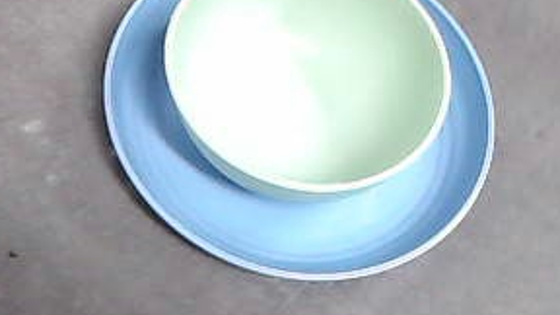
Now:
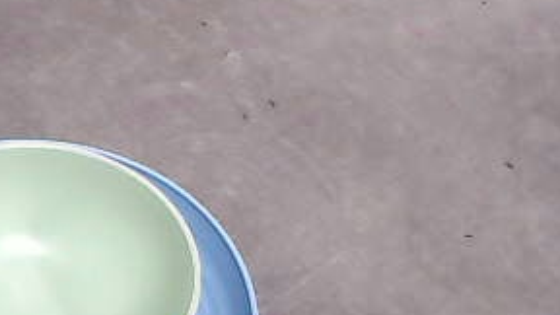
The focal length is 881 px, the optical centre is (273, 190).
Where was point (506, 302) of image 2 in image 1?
out of view
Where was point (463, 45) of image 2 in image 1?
out of view
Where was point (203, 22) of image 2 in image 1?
out of view
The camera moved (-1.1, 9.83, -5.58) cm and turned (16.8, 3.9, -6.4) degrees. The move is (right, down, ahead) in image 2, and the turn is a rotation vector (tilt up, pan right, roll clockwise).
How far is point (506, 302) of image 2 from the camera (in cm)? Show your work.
Same point in image 1: out of view, so can't triangulate
Depth by eye ≈ 51.0 cm
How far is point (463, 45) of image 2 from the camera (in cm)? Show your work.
Same point in image 1: out of view, so can't triangulate
Depth by eye ≈ 66.9 cm
